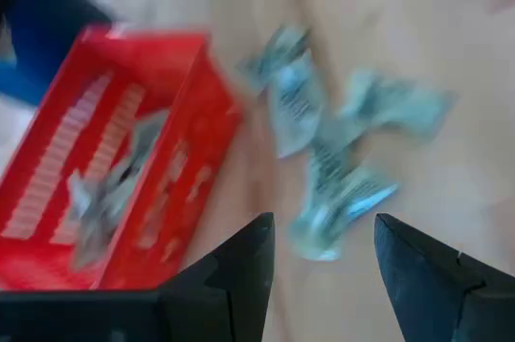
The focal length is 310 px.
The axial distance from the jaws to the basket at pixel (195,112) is 5.9 cm.
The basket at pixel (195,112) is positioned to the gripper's left.
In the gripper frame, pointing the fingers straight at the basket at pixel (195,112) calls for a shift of 6.1 cm to the left and 3.1 cm up.
